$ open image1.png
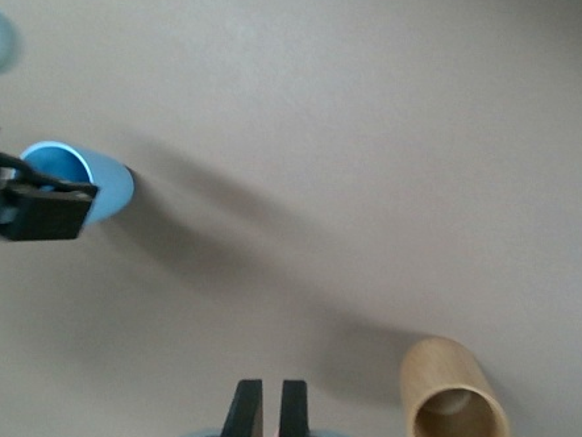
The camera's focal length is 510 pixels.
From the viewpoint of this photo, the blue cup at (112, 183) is 49.1 cm away.
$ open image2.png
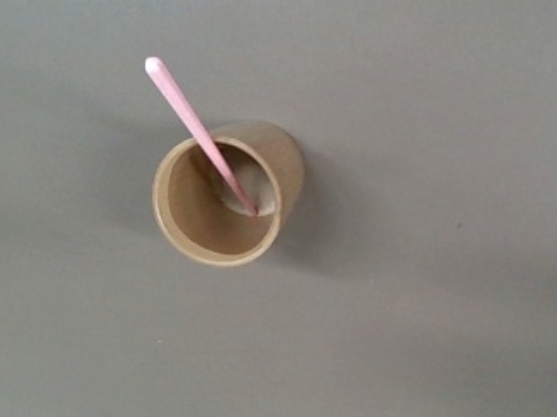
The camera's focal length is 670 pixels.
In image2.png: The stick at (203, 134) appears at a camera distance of 38.6 cm.
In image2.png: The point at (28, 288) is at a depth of 58.8 cm.
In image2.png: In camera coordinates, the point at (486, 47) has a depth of 49.0 cm.
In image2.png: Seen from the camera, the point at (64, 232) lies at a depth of 57.2 cm.
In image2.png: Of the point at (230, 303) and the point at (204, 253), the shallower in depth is the point at (204, 253).
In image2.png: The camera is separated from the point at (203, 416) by 59.5 cm.
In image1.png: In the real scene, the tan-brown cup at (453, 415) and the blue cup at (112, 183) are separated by 39.9 cm, point to point.
